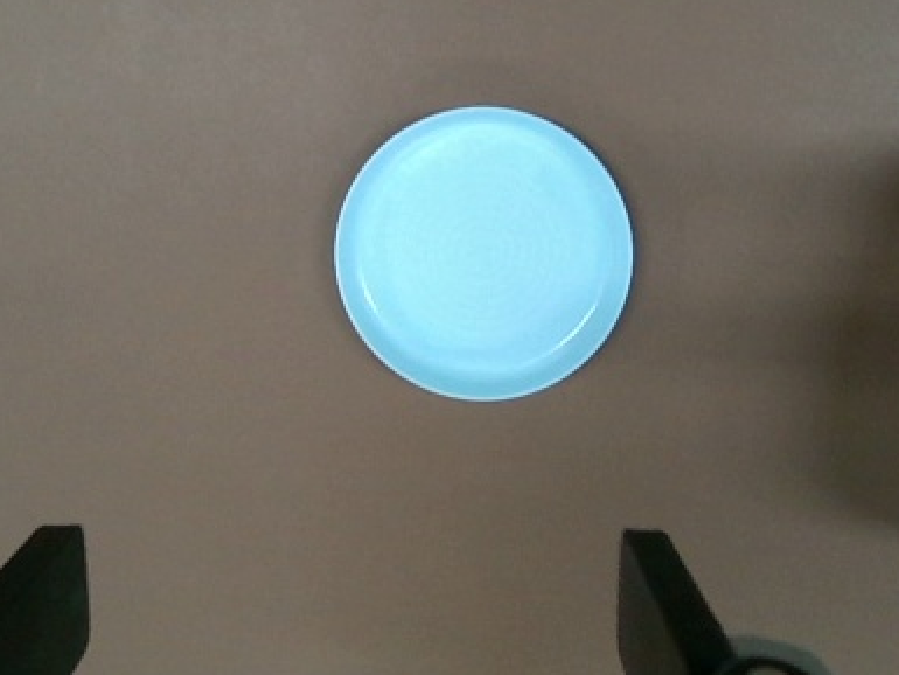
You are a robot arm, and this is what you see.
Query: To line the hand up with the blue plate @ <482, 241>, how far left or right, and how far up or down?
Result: The in-plane displacement between the gripper axis and the blue plate @ <482, 241> amounts to 5.6 centimeters to the right and 2.4 centimeters up.
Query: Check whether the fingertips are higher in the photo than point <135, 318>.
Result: No.
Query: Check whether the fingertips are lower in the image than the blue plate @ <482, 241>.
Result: Yes.
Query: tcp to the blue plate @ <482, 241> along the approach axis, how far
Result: The blue plate @ <482, 241> lies ahead of the gripper tips, along the gripper axis, by 41.9 centimeters.
